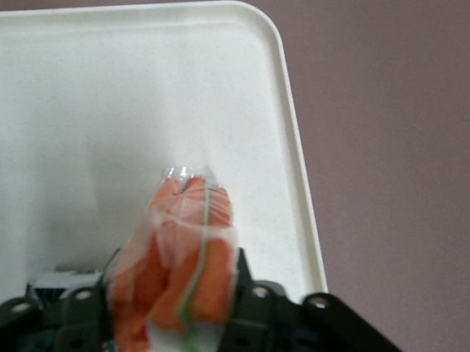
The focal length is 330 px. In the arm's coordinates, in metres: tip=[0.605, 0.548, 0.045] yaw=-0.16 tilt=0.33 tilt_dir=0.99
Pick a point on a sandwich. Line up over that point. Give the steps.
Sandwich: pixel (179, 255)
Spot straight below the gripper: (182, 261)
Offset right in the image ≈ -0.004 m
Offset up in the image ≈ 0.008 m
Image right, in the arm's axes = (cos(yaw), sin(yaw)) = (cos(-0.16), sin(-0.16)) = (0.987, -0.159)
Image up, in the arm's axes = (-sin(yaw), cos(yaw)) = (0.159, 0.987)
Move = offset right × image right + offset up × image up = -0.004 × (0.987, -0.159) + 0.008 × (0.159, 0.987) = (-0.003, 0.009) m
New position = tip + move = (0.605, 0.548) + (-0.003, 0.009) = (0.602, 0.557) m
Length of the move = √((-0.003)² + 0.009²) = 0.009 m
Lined up already (within 0.02 m)? 0.009 < 0.02, so yes
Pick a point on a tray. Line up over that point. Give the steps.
Tray: pixel (56, 116)
Spot straight below the gripper: (182, 261)
Offset right in the image ≈ -0.077 m
Offset up in the image ≈ 0.084 m
Image right, in the arm's axes = (cos(yaw), sin(yaw)) = (cos(-0.16), sin(-0.16)) = (0.987, -0.159)
Image up, in the arm's axes = (-sin(yaw), cos(yaw)) = (0.159, 0.987)
Move = offset right × image right + offset up × image up = -0.077 × (0.987, -0.159) + 0.084 × (0.159, 0.987) = (-0.063, 0.095) m
New position = tip + move = (0.605, 0.548) + (-0.063, 0.095) = (0.542, 0.643) m
Length of the move = √((-0.063)² + 0.095²) = 0.114 m
Lined up already (within 0.02 m)? 0.114 ≥ 0.02, so no
